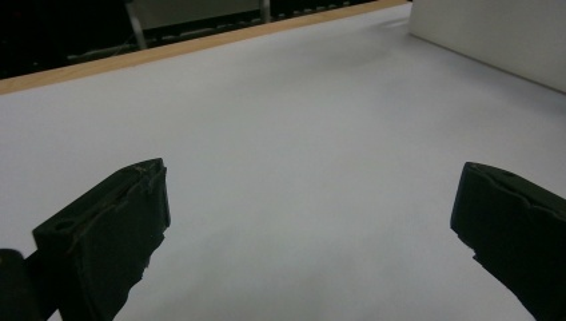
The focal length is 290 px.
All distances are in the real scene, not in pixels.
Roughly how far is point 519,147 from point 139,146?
0.329 metres

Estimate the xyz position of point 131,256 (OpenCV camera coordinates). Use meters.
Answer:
(-0.038, 0.024, 0.072)

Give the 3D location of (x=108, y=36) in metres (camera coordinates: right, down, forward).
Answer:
(-1.113, -0.792, 1.836)

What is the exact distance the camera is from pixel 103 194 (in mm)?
69

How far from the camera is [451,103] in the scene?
29.9 centimetres

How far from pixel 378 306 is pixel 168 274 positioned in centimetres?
11.7

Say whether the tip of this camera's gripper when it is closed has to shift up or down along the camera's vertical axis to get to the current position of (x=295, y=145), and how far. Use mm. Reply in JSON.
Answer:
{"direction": "up", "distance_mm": 21}

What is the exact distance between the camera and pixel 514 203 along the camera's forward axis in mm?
71

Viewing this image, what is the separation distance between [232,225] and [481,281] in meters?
0.151

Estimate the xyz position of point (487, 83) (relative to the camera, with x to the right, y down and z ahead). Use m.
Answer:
(0.235, -0.089, 0.330)

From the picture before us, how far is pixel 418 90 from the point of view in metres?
0.318

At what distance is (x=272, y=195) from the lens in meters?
0.208

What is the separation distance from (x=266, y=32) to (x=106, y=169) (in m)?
0.369

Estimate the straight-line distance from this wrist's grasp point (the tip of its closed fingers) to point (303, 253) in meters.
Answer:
0.079

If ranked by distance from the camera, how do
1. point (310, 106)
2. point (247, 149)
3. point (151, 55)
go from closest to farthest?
point (247, 149) → point (310, 106) → point (151, 55)

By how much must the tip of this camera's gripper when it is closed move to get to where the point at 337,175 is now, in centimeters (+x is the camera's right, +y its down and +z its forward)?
(3.2, 0.4, 11.0)

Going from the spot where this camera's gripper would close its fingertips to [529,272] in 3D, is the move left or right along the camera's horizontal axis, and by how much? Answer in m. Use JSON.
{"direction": "right", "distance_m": 0.049}

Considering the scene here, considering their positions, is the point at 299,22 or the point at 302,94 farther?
the point at 299,22

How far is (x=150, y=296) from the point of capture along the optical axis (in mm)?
156

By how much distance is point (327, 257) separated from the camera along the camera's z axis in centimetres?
17.4

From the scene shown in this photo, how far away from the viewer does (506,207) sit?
0.239ft

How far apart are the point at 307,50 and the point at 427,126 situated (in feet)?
0.663

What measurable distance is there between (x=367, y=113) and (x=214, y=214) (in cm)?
17.9

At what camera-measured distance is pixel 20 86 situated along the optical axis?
1.160 ft

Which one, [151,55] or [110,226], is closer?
[110,226]

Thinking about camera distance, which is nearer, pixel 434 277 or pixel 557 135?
pixel 434 277

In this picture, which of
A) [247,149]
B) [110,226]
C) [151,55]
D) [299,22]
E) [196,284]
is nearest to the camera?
[110,226]
